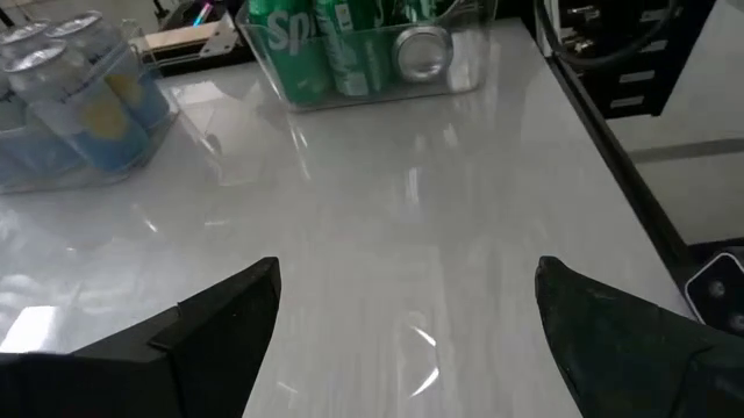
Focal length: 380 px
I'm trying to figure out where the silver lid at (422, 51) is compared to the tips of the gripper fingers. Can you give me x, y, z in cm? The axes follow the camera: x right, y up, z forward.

[3.6, 17.5, 25.4]

